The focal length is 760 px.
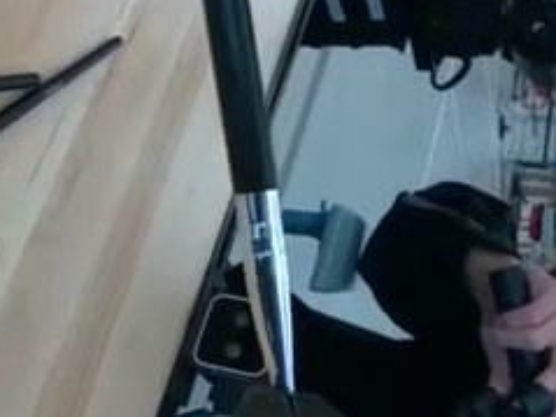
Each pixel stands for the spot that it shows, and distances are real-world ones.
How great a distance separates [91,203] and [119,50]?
71mm

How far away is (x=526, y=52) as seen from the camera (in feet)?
2.477

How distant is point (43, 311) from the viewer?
1.009 ft

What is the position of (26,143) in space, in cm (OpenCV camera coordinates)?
(-9.8, -2.5, 29.2)

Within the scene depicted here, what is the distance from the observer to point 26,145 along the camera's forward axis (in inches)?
11.49

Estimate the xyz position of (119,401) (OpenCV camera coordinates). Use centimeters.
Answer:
(-7.9, 9.6, 36.4)

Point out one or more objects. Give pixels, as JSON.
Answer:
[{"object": "silver ferrule", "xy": [271, 331]}]

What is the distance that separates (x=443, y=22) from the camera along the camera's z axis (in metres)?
0.780

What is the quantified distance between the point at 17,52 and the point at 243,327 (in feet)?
0.630

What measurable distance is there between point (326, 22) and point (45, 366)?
0.551m

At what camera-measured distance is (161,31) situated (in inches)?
14.71

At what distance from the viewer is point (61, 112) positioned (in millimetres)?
310

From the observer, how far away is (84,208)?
329 mm

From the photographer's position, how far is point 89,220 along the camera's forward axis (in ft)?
1.091
